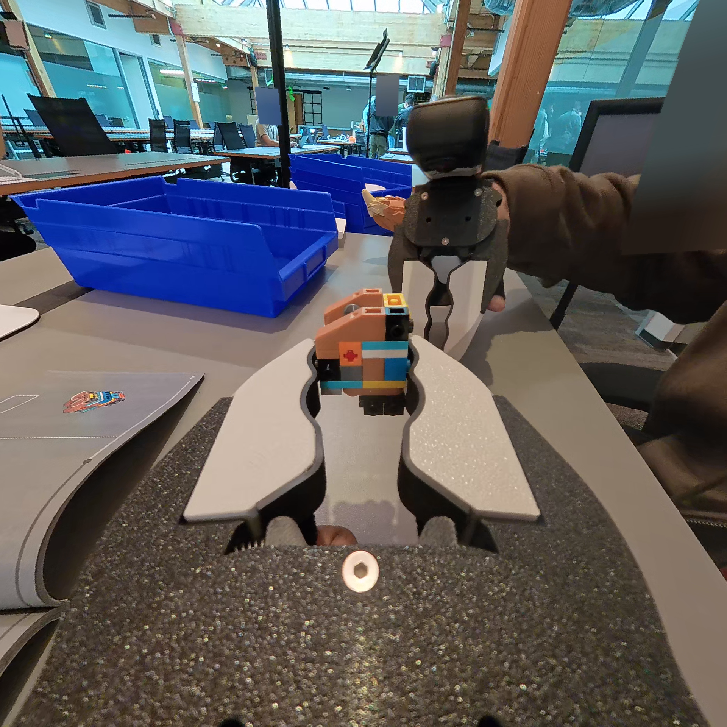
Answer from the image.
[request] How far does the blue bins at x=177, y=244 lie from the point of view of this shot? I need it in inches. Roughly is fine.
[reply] It's 12 in away.
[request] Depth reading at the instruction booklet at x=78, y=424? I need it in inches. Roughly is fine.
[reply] Approximately 7 in.
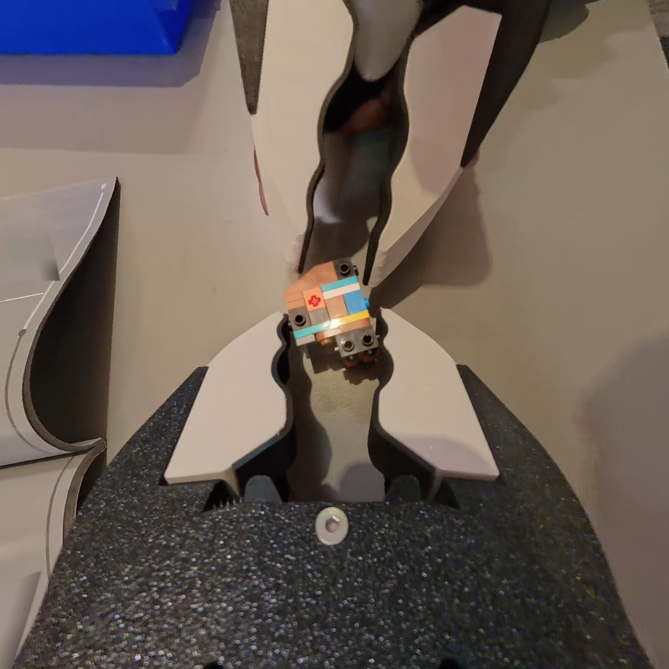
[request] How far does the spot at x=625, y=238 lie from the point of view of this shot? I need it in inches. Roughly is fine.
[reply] It's 6 in away.
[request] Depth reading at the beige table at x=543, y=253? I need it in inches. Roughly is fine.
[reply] Approximately 6 in.
